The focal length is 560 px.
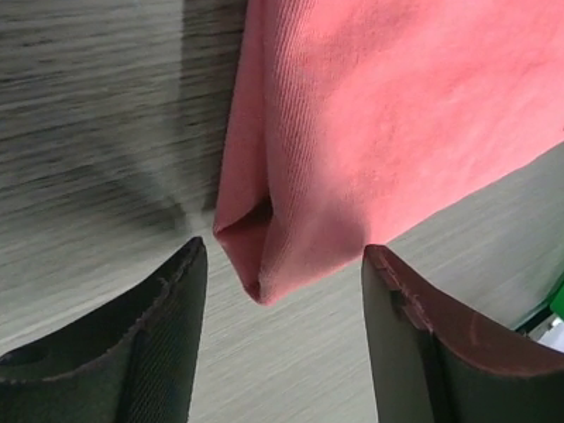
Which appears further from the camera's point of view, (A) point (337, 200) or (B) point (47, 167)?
(A) point (337, 200)

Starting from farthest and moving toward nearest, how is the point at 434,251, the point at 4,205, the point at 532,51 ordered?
the point at 434,251
the point at 532,51
the point at 4,205

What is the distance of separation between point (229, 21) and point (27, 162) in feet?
0.164

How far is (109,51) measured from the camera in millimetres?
104

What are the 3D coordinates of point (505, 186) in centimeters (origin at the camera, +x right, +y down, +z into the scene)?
(11.7, -1.3, 28.5)

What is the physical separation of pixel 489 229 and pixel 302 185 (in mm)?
215

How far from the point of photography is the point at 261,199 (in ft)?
0.484

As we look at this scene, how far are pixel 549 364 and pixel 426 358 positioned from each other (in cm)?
1.9

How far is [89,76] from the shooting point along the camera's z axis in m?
0.105

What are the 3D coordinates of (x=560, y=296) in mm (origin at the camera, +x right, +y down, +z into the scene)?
(298, 91, 585)

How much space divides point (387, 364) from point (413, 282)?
17 mm

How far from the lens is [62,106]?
0.348 feet

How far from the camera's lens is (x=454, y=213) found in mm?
264

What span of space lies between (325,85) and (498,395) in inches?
3.27

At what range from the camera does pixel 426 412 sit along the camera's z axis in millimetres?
82

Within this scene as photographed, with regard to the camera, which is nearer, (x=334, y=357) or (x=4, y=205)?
(x=4, y=205)

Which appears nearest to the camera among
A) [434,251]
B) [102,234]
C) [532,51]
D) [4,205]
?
[4,205]

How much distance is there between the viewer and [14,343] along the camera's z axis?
14.0cm

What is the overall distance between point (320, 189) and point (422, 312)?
0.177 ft

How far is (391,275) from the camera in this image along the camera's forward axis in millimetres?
115

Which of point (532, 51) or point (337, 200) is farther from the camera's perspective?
point (532, 51)

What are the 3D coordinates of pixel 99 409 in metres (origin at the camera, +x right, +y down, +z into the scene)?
(-0.021, 0.023, 0.067)

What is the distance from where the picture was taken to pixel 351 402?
1.190ft
